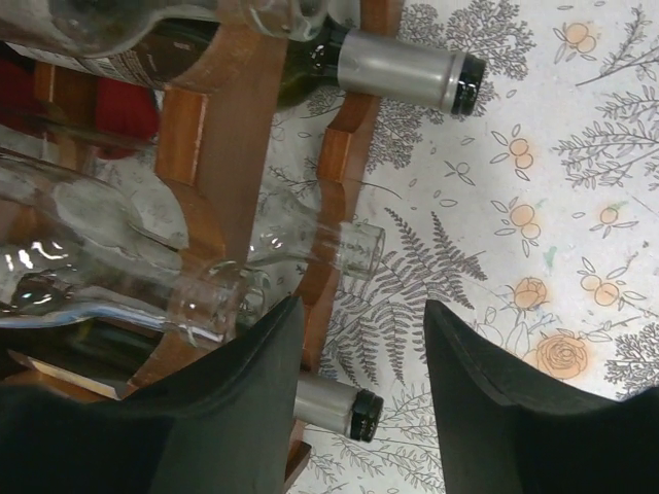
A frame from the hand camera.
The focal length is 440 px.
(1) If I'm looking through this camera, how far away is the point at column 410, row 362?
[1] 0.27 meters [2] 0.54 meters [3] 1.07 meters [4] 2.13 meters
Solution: 1
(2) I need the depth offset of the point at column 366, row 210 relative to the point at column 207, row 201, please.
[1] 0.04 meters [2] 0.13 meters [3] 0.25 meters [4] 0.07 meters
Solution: 2
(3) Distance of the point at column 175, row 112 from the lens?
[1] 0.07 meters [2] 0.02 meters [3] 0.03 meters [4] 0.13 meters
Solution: 4
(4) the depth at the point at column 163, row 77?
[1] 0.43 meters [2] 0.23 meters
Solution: 2
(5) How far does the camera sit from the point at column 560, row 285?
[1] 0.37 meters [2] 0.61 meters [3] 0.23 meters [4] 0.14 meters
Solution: 3
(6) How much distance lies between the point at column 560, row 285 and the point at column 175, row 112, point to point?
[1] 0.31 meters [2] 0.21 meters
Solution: 2
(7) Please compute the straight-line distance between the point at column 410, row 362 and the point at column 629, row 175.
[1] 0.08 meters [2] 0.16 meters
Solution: 2
